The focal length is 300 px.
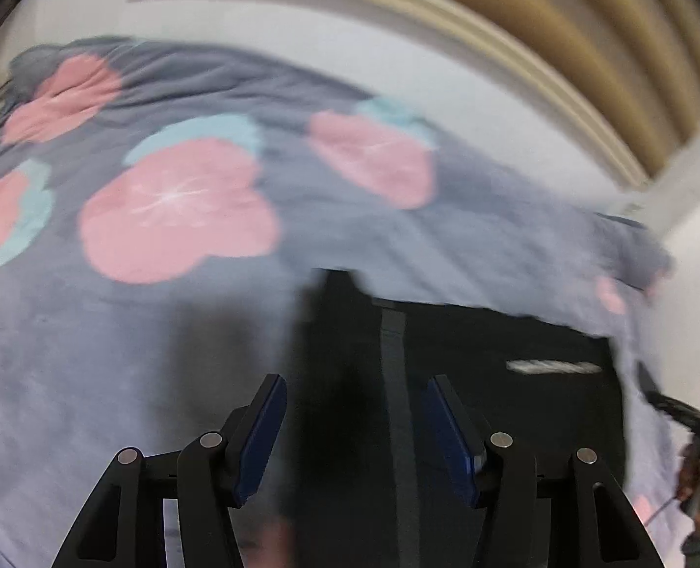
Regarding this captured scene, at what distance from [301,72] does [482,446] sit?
1.859 ft

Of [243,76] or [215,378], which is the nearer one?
[215,378]

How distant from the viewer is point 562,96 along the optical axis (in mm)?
402

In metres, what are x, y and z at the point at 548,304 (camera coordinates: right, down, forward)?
(0.334, 0.031, 0.431)

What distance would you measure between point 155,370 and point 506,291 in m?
0.438

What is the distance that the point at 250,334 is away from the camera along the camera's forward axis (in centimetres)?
24.2

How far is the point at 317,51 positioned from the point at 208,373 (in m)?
0.515

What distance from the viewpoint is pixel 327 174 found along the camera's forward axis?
0.375 m

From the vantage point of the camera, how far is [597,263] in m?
0.569

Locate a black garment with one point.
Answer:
[488,358]

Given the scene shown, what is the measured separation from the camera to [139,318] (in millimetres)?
208

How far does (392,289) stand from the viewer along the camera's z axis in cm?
32.1

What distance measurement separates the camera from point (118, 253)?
0.225 metres

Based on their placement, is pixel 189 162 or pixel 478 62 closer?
pixel 189 162

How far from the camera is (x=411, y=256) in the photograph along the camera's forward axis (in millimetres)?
359

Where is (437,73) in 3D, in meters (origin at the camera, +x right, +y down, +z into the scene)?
(0.155, -0.390, 0.440)

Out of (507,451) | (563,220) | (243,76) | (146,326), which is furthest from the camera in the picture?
(563,220)

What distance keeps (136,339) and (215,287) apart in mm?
85
